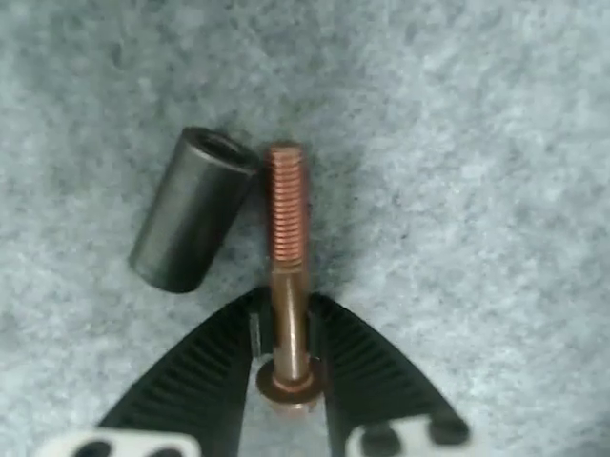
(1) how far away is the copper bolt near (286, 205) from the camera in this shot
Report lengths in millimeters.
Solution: 113 mm
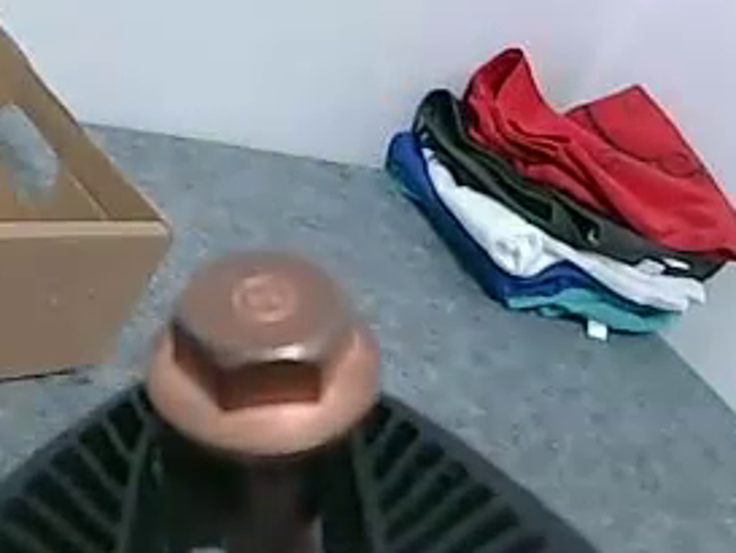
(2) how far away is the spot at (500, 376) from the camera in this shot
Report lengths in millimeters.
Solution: 633 mm
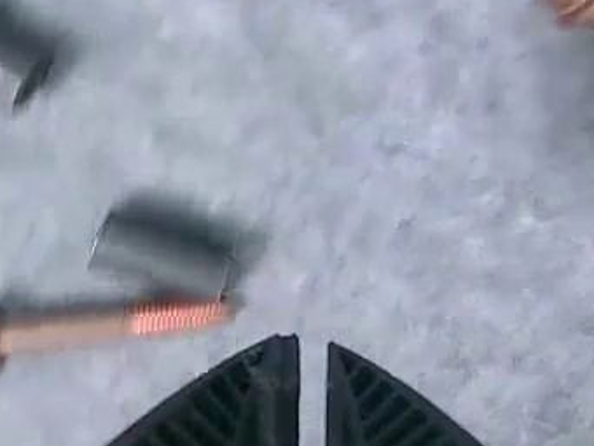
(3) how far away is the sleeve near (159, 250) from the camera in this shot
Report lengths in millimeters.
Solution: 205 mm
